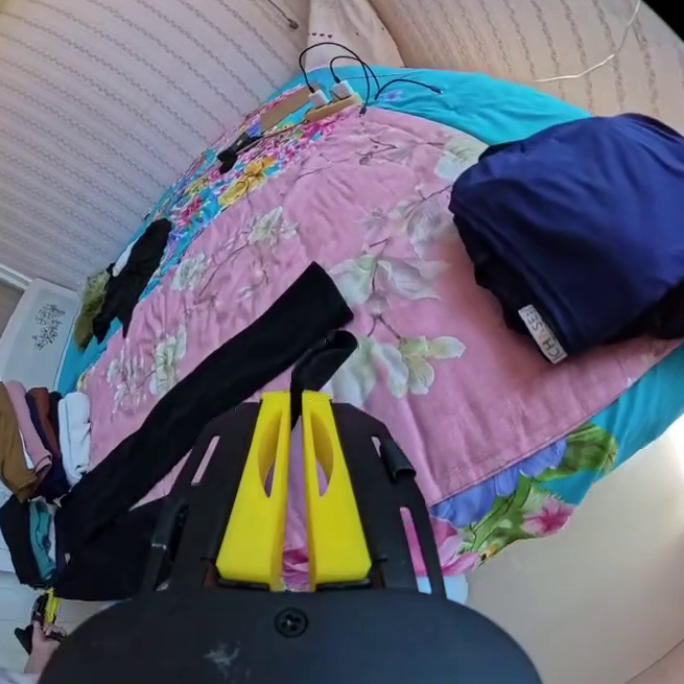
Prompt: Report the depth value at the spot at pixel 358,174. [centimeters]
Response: Along the camera's viewing axis, the spot at pixel 358,174 is 46.5 centimeters out.

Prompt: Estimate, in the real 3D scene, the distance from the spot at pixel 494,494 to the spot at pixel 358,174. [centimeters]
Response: Going straight from the spot at pixel 494,494 to the spot at pixel 358,174 covers 48.6 centimeters.

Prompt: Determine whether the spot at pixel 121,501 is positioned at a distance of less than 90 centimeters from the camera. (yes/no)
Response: Yes

